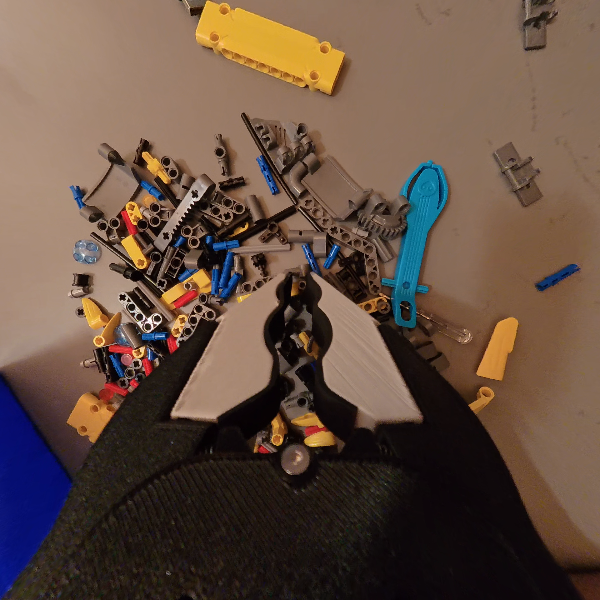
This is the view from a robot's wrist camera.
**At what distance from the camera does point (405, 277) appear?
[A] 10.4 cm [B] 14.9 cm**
[B]

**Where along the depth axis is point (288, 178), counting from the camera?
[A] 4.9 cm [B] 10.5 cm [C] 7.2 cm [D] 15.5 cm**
[D]

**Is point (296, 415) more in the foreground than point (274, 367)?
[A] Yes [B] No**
[B]

